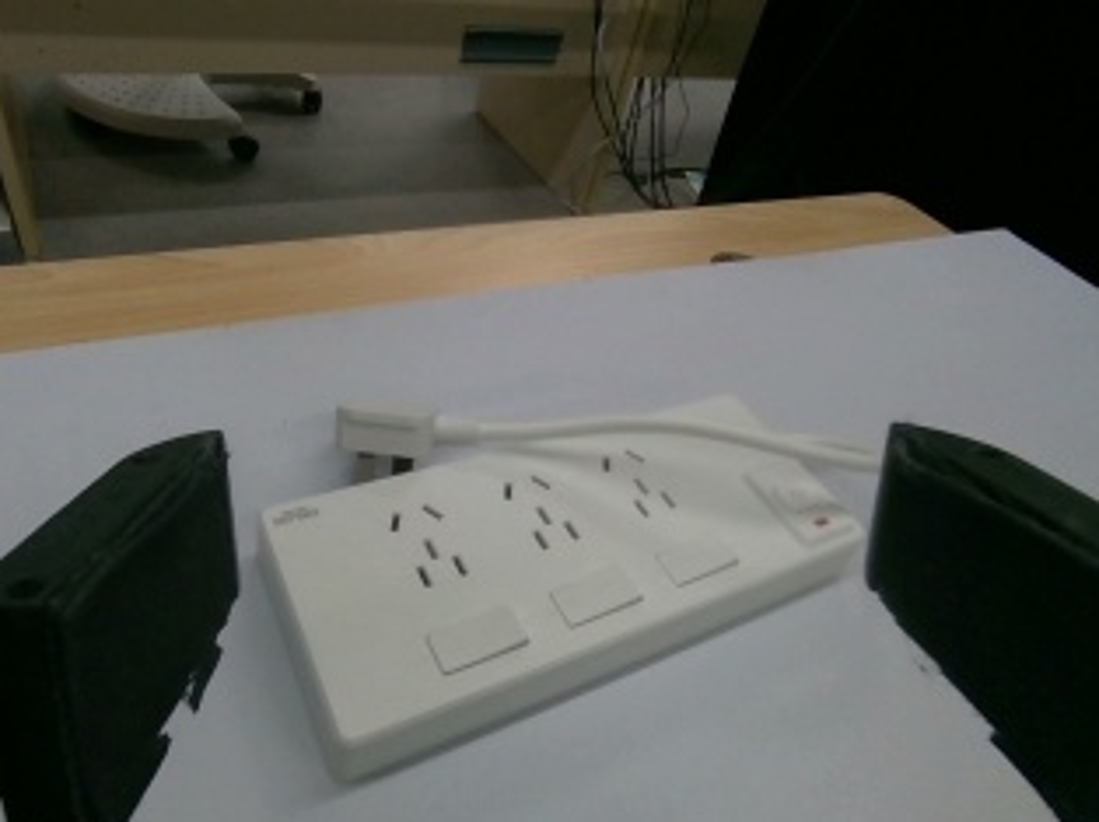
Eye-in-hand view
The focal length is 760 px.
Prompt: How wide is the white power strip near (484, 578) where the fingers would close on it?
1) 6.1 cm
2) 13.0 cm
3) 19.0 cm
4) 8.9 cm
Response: 4

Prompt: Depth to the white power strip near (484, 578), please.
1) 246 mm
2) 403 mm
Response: 1

